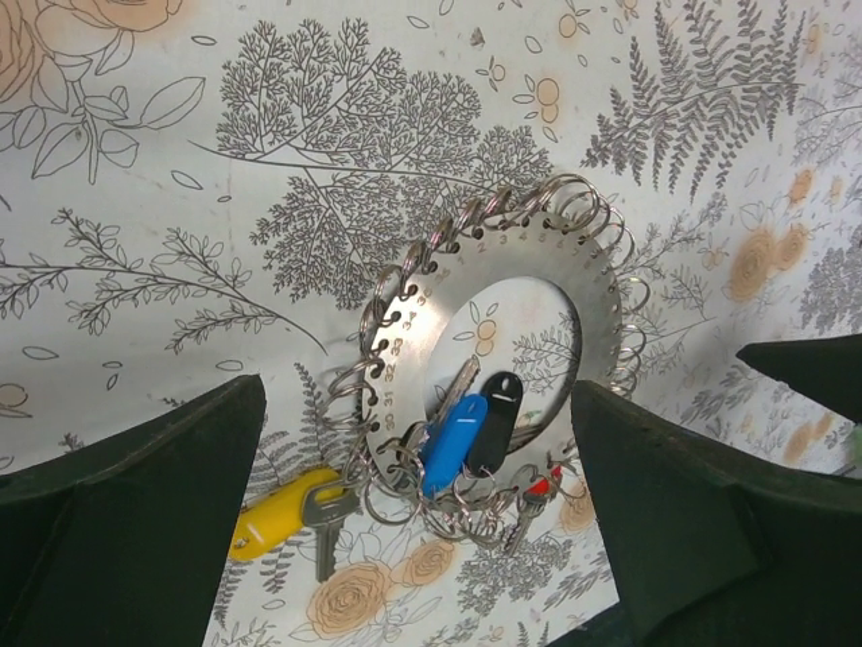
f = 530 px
A robot computes the horizontal offset from the blue-headed key seen at 462,425 to the yellow-headed key seen at 274,519 in image pixels, with x increasing rightward. Is that offset positive or negative?

Negative.

If you sort the yellow-headed key seen at 274,519 and the blue-headed key seen at 462,425 by x ascending, which is at index 0, the blue-headed key seen at 462,425 or the yellow-headed key seen at 274,519?

The yellow-headed key.

